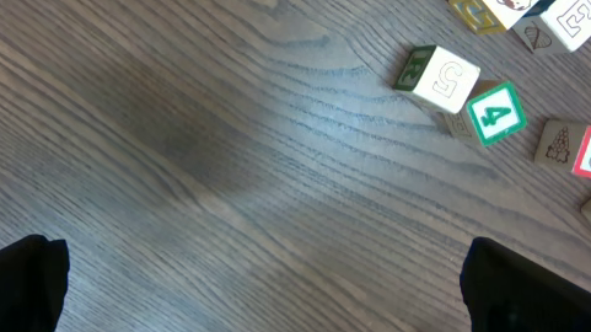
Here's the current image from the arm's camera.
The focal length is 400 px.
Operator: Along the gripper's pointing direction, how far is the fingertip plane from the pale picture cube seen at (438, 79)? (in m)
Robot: 0.142 m
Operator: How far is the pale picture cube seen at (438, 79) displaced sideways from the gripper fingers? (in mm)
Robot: right by 107 mm
